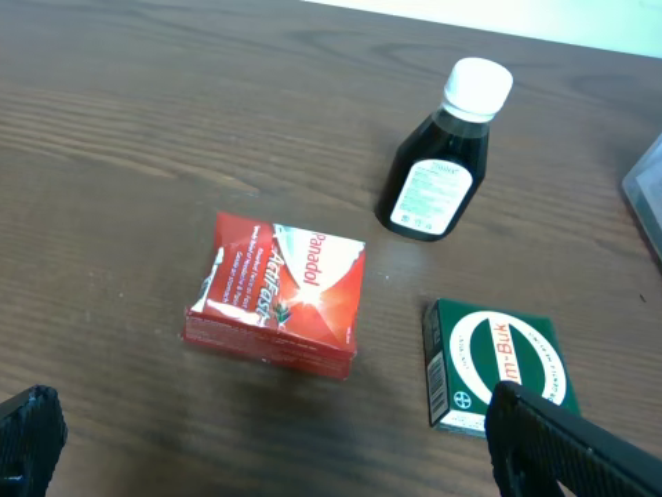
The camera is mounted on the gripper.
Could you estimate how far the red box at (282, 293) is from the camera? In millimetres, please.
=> Looks like 222 millimetres.
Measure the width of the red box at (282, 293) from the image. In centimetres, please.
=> roughly 7.6 centimetres
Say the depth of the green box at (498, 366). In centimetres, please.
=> Maybe 21.4 centimetres.
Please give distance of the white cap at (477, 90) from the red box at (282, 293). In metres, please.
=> 0.143 metres or so.
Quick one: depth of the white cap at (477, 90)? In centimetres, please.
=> I'd say 22.6 centimetres.
